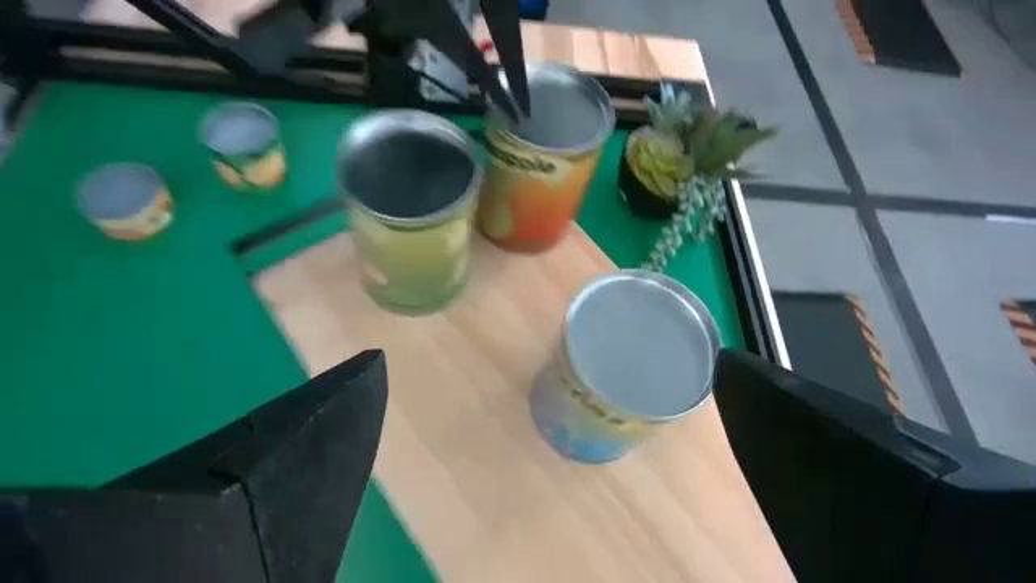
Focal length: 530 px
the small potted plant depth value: 20.3 inches
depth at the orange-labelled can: 10.6 inches
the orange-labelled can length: 4.4 inches
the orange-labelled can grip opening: 2.5 inches
